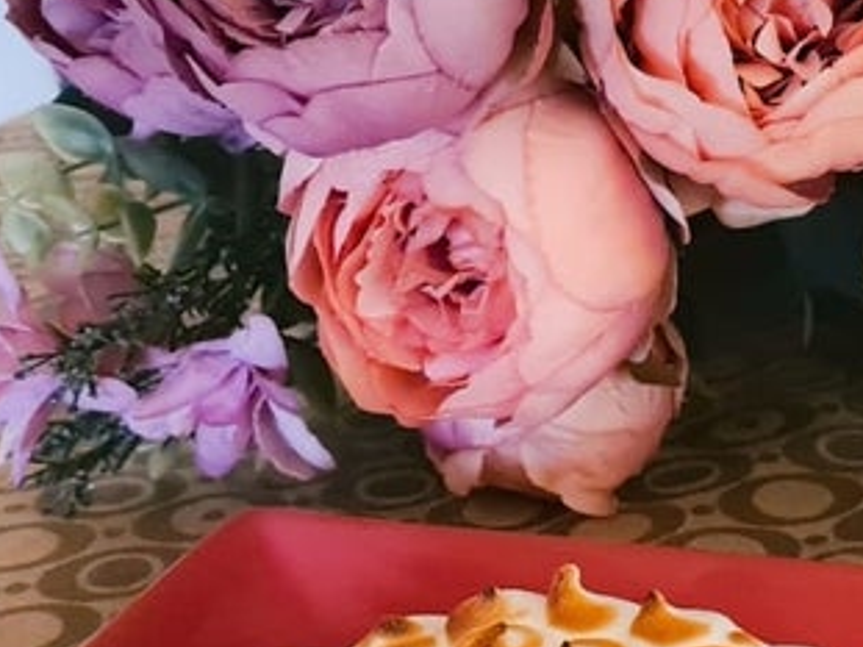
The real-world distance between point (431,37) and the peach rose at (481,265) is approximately 51 millimeters.
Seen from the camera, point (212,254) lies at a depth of 674 millimeters.
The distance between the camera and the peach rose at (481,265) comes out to 592 millimeters.
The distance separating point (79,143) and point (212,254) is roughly 41 millimeters.
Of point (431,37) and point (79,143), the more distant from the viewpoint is point (79,143).
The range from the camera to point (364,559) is 606 millimeters.
